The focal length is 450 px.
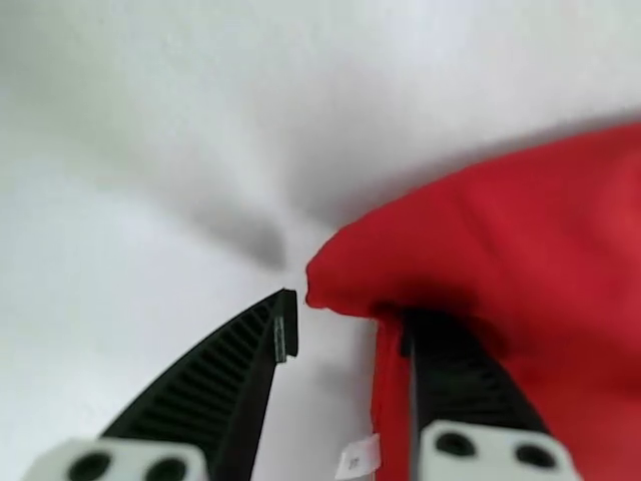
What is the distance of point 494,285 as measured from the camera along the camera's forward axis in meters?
0.12

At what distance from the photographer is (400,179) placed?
11.7 centimetres

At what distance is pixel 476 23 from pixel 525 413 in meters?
0.08

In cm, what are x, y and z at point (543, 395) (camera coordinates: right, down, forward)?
(6.5, 4.5, 13.4)

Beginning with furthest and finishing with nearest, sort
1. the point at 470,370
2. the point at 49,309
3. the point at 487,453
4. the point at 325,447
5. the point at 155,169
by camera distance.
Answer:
the point at 325,447, the point at 49,309, the point at 155,169, the point at 470,370, the point at 487,453

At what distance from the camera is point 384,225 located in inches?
4.72

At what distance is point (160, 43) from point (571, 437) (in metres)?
0.16

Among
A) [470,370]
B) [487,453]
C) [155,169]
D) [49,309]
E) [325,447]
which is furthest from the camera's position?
[325,447]

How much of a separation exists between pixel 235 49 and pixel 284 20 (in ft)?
0.04

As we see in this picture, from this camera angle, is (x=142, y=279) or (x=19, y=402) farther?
(x=19, y=402)

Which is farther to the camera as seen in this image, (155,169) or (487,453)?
(155,169)

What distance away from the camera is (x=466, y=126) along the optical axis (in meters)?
0.11

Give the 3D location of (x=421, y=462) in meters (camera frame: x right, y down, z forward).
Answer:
(0.016, 0.035, 0.072)

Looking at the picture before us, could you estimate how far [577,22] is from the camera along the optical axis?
99 mm

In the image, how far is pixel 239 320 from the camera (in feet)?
0.38

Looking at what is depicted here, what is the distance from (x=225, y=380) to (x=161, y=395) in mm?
13

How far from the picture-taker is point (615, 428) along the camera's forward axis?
0.13 meters

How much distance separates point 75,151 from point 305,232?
6.3 cm

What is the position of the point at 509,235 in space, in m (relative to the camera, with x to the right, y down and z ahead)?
(0.046, -0.001, 0.113)

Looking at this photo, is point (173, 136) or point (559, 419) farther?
point (559, 419)

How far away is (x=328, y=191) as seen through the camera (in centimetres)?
12.0

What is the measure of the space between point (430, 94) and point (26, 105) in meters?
0.10

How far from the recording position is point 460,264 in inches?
4.68
